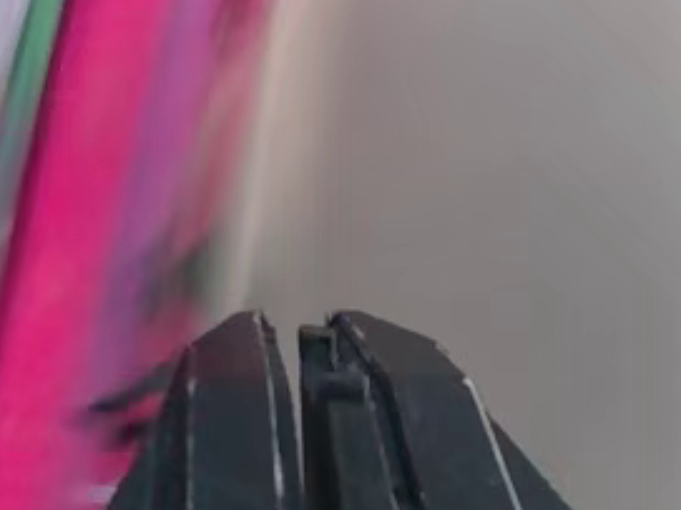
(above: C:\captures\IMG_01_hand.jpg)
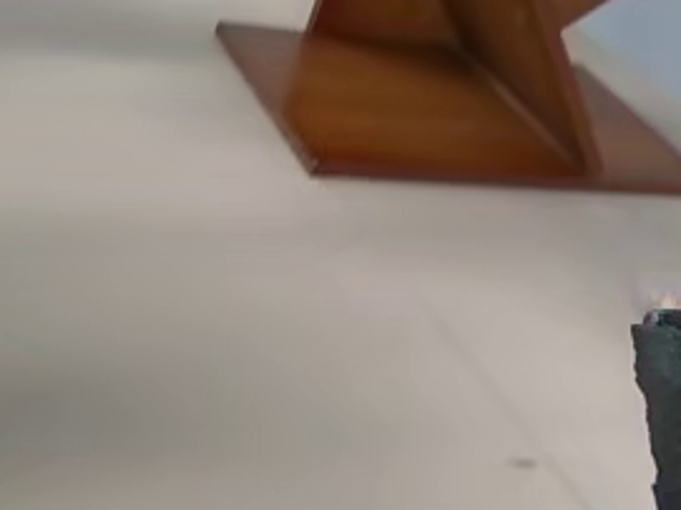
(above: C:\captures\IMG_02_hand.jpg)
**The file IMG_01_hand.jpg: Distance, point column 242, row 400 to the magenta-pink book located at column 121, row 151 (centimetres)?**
Roughly 3.8 cm.

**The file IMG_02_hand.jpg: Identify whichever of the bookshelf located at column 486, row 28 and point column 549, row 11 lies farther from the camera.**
The bookshelf located at column 486, row 28.

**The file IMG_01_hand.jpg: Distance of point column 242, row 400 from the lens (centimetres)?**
Roughly 7.5 cm.

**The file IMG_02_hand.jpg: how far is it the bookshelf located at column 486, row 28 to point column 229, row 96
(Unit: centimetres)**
Roughly 16.8 cm.

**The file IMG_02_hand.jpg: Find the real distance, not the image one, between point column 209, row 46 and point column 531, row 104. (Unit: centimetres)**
Roughly 19.5 cm.

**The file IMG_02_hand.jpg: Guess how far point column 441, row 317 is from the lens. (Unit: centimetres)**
Roughly 42.7 cm.

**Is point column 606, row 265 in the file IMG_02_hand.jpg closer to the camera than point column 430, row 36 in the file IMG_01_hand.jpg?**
No.

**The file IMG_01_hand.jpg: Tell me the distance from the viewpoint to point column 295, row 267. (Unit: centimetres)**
Roughly 12.4 cm.

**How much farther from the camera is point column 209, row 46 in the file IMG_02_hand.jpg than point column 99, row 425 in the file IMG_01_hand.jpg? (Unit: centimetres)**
48.5 cm.

